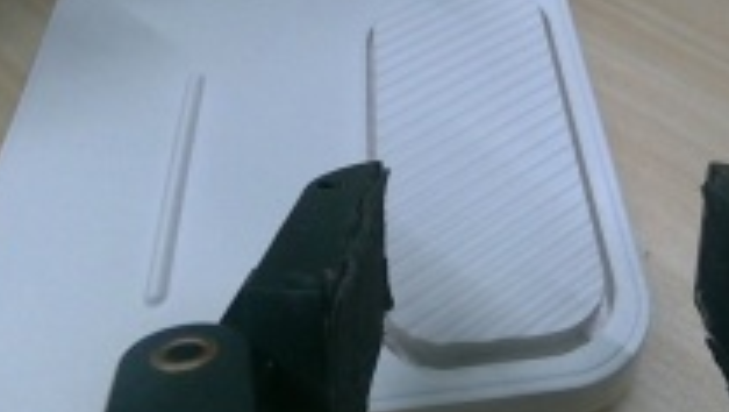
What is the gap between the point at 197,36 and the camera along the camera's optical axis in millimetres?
183

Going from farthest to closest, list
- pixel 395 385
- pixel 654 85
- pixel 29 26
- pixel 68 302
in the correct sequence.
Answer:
pixel 29 26, pixel 654 85, pixel 68 302, pixel 395 385

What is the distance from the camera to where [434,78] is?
6.27 inches

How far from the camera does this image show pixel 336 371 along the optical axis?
0.231 ft

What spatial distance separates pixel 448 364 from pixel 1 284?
86 mm

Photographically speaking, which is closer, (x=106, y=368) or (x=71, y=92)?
(x=106, y=368)

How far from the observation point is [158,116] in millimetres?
171

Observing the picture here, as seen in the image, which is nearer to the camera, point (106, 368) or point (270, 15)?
point (106, 368)

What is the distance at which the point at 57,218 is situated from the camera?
0.524 ft

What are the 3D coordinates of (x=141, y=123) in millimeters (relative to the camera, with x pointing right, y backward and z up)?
(-47, -170, 18)

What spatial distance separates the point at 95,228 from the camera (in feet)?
0.513

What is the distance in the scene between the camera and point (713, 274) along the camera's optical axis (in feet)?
0.290

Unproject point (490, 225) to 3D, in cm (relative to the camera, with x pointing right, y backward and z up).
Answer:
(2.3, -13.4, -0.3)

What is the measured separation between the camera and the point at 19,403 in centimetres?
12.4

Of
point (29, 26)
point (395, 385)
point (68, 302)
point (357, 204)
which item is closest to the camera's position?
point (357, 204)

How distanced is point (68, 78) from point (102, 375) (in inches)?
3.29

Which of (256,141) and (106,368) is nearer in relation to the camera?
(106,368)

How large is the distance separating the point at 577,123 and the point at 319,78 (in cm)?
5.7

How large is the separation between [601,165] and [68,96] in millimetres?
119

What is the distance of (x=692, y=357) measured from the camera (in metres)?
0.132

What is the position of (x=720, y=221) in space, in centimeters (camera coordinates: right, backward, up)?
(4.3, -8.6, -0.2)

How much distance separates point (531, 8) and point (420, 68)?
3.1cm

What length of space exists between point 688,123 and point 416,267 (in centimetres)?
7.8
